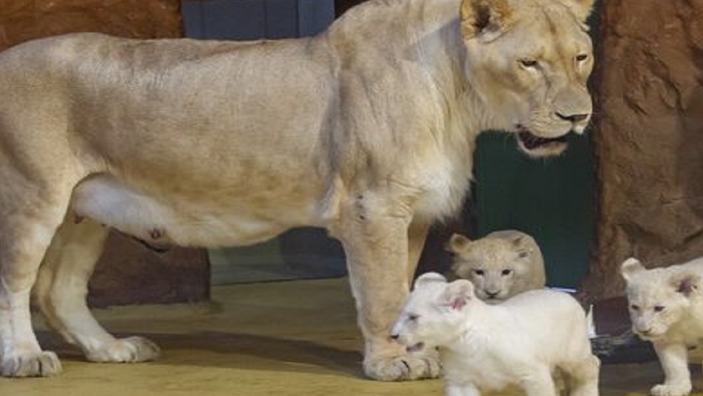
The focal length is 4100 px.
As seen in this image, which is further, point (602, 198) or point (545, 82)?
point (602, 198)

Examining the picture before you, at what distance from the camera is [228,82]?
59.5 ft

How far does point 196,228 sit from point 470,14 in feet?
6.72

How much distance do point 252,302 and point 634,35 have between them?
14.1ft

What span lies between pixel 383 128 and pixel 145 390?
1.52 m

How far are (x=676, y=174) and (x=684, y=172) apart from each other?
45mm

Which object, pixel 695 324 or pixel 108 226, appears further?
pixel 108 226

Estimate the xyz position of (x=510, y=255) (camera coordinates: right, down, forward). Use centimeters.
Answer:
(69, 25, 1786)

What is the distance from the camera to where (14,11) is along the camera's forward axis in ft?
71.1

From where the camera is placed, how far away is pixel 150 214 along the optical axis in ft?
60.5

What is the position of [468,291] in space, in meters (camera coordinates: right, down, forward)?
(0.40, 0.32, 14.13)

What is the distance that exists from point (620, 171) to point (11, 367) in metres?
3.83

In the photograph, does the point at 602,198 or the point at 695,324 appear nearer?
the point at 695,324

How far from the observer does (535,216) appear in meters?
24.4

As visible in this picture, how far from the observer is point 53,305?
19048 mm

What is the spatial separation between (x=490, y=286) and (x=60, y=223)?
2.07m

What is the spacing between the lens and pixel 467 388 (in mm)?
14265

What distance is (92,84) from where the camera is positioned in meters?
18.3

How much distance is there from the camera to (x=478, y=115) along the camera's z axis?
57.6ft

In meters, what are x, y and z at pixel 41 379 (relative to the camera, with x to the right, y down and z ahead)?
(-1.35, 0.79, 17.88)

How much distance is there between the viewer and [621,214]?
67.3ft
